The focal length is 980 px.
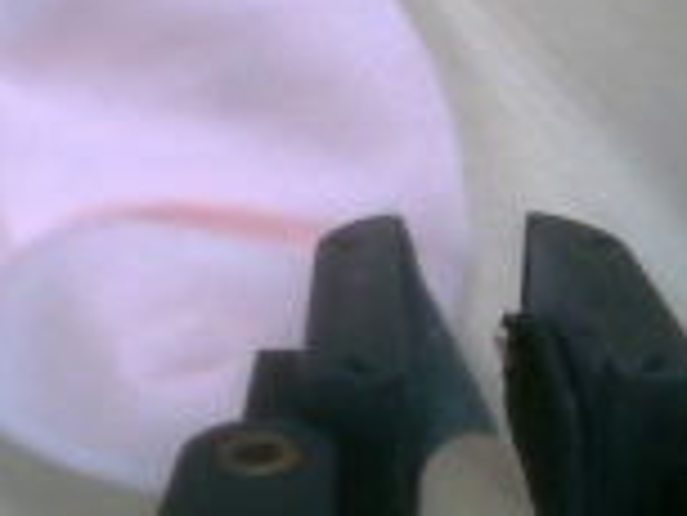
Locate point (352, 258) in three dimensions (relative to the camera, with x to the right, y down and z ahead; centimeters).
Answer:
(0.1, 0.0, 9.2)

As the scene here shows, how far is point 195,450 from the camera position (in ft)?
0.224

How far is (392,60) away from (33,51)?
2.20 inches

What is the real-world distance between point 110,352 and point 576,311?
0.205 feet

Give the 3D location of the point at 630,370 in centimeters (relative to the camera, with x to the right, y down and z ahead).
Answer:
(2.1, 0.8, 7.2)

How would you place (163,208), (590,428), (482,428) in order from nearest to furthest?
(590,428), (482,428), (163,208)

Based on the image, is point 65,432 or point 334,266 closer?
point 334,266

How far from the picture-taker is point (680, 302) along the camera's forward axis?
0.430 feet

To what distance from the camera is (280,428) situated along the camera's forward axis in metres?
0.070

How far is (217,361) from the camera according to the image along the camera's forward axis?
0.389 ft

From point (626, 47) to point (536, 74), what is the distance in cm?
1.4

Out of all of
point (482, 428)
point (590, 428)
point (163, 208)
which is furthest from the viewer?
point (163, 208)

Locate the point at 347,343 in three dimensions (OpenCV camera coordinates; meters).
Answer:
(0.000, 0.007, 0.077)

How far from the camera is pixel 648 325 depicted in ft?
0.256

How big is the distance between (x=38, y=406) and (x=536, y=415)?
65mm

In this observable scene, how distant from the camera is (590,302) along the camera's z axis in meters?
0.081

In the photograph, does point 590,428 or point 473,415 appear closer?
point 590,428

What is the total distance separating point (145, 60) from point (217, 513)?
93 mm

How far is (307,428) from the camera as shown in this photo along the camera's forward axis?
0.070 metres

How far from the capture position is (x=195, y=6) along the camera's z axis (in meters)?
0.138

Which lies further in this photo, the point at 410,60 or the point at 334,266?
the point at 410,60

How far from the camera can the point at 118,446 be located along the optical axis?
0.377 ft

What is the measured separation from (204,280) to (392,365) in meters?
0.056
